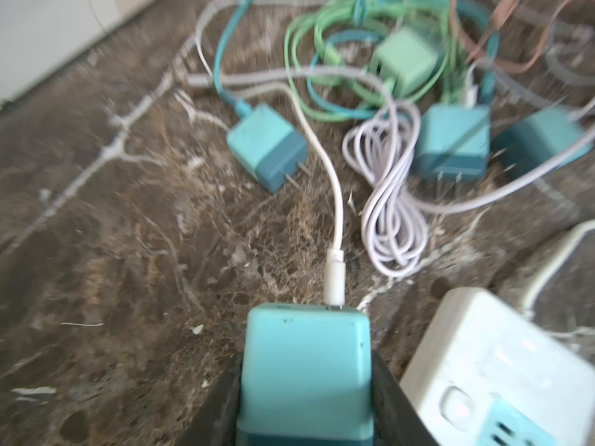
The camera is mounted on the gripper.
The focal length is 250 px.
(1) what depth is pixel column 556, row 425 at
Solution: 123 millimetres
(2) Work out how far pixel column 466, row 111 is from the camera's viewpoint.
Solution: 171 millimetres
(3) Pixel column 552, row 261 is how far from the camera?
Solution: 160 millimetres
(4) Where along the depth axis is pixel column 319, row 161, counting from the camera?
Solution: 202 millimetres
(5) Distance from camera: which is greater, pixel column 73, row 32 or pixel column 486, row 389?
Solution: pixel column 73, row 32
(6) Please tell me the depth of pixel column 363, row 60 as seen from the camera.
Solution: 230 millimetres
